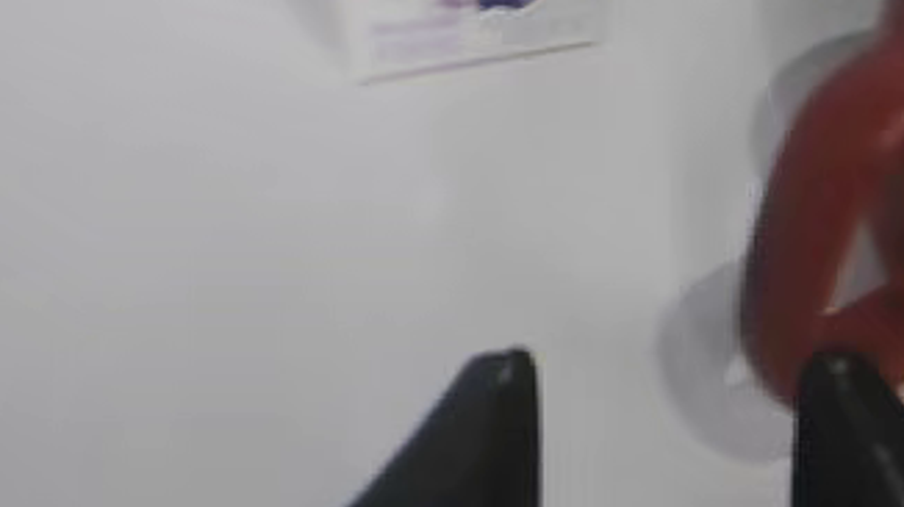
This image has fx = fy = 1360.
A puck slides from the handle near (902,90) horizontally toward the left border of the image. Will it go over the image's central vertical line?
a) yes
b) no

a)

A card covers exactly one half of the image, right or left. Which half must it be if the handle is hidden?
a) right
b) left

a)

